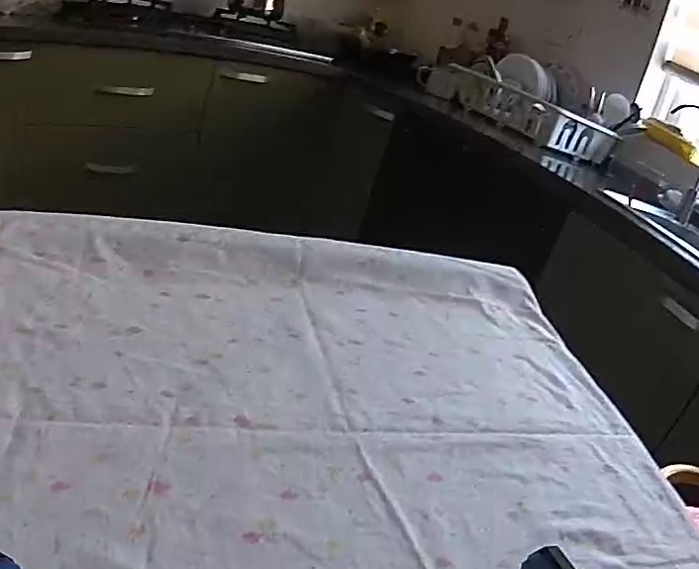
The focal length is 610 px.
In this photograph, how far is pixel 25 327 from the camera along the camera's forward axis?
35.9 centimetres

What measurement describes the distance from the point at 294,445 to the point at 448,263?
0.33m

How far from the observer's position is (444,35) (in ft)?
6.60

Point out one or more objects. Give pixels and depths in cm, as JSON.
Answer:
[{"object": "dish rack", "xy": [525, 99], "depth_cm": 151.4}, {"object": "table", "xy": [228, 373], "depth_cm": 38.6}]

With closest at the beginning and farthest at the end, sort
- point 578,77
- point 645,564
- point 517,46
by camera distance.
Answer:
point 645,564 < point 578,77 < point 517,46

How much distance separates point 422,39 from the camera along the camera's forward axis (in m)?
2.08

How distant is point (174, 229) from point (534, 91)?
1.41 m

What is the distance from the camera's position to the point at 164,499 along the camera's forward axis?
0.909ft

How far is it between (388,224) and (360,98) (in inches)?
15.25

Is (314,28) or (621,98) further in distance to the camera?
(314,28)

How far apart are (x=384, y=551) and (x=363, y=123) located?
4.913ft

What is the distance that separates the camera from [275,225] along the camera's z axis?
187.5 cm

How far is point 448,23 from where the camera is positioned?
2.00 metres

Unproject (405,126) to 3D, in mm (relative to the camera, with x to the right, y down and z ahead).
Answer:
(149, -407, 1529)

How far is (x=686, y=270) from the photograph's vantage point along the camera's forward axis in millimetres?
919

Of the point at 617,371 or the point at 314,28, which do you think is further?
the point at 314,28

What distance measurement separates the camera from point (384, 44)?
1.92m

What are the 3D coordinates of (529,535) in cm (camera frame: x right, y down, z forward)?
(11.3, 14.7, 33.7)
